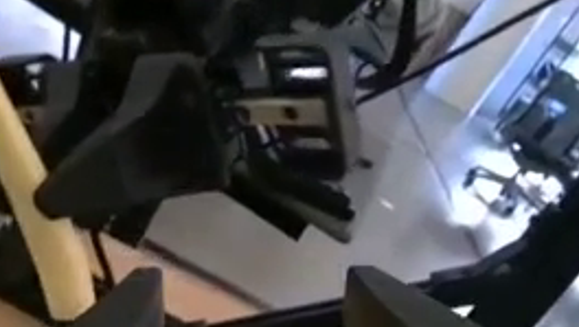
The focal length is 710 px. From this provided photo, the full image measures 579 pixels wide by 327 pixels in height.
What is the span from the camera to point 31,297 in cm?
57.1

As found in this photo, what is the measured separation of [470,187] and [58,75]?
4.645 m

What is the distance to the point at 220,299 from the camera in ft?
2.414

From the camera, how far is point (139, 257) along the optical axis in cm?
73.4

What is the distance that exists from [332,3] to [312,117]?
86mm

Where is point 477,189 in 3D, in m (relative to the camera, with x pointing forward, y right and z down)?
(4.782, 1.178, 0.171)

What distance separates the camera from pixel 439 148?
501.5 centimetres

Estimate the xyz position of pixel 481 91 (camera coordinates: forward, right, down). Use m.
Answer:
(5.190, 1.308, -0.503)

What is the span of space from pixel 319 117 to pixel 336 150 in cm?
1.5

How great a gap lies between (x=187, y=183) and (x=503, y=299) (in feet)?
1.219

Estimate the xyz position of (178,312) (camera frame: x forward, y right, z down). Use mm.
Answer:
(672, -108, 143)

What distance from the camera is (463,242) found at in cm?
418.2

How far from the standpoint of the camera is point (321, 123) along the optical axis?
282mm

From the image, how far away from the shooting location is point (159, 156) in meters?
0.269

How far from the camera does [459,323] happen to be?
88mm

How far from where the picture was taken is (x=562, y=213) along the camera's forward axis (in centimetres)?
56.3
